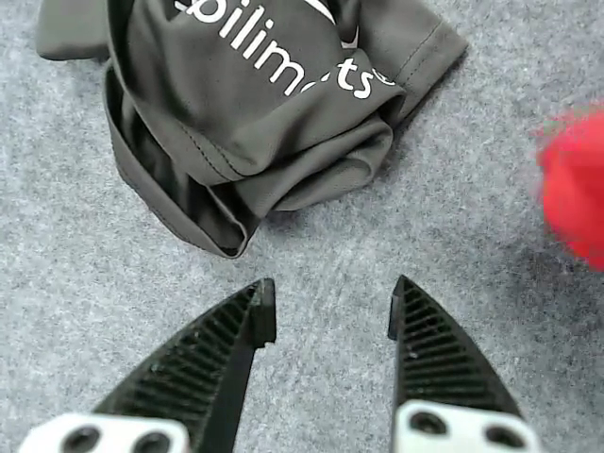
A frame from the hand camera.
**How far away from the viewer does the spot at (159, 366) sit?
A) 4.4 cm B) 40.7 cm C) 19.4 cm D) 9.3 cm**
D

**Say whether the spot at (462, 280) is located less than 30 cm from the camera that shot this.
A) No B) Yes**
B

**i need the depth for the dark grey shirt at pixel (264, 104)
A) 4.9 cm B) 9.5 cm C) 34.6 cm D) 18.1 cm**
D

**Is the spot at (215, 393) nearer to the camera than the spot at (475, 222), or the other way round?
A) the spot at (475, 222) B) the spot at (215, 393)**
B

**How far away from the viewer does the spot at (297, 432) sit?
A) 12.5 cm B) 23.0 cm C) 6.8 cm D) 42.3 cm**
B

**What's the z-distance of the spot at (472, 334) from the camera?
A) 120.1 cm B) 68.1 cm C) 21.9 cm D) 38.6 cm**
C

